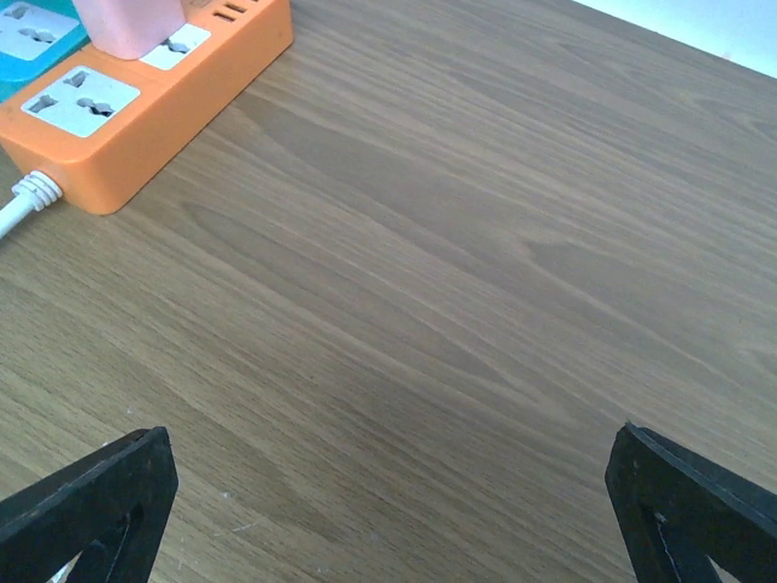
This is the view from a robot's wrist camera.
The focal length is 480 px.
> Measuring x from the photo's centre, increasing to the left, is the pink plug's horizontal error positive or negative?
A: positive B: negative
A
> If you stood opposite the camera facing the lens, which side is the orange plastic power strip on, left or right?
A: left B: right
B
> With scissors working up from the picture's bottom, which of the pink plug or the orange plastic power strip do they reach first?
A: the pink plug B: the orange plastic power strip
B
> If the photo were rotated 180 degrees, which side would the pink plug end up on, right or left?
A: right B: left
A
